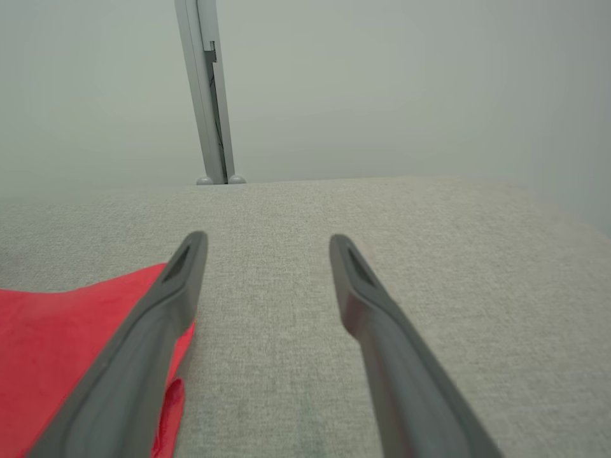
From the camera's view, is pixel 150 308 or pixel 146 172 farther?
pixel 146 172

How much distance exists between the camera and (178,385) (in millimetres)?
150

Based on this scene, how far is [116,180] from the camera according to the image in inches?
25.06

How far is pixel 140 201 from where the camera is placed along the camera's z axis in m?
0.330

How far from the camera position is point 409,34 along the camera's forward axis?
0.532 m

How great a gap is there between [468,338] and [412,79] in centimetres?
51.6

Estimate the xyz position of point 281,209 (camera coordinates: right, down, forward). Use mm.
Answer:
(-25, -20, 312)

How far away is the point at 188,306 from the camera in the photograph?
0.265 feet

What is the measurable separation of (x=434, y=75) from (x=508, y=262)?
446 mm

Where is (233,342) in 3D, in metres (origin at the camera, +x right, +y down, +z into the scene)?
(-0.042, 0.067, 0.179)

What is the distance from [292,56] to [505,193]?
398 millimetres

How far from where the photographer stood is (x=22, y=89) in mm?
520

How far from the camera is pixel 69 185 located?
2.070 feet

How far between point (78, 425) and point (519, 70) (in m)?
0.743

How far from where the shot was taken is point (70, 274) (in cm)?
21.9

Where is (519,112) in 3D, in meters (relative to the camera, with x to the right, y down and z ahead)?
(0.403, -0.222, 0.618)

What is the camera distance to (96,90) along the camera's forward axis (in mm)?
535

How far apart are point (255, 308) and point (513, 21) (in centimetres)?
63.8

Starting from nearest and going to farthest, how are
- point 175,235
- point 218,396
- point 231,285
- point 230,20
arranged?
point 218,396 → point 231,285 → point 175,235 → point 230,20

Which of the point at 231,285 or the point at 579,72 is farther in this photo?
the point at 579,72

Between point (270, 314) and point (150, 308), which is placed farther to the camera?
point (270, 314)

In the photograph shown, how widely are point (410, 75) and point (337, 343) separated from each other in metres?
0.541

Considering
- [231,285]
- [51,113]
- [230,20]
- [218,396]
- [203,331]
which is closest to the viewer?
[218,396]
